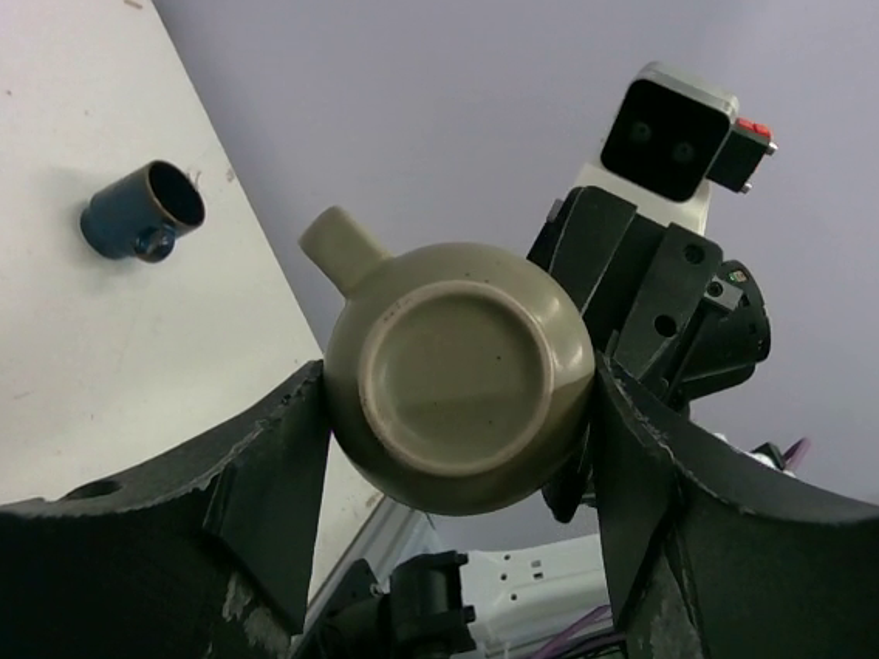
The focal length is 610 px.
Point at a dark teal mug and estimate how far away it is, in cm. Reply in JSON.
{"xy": [136, 218], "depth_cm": 48.0}
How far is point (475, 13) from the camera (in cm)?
74.9
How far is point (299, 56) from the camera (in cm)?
78.9
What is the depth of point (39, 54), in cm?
53.3
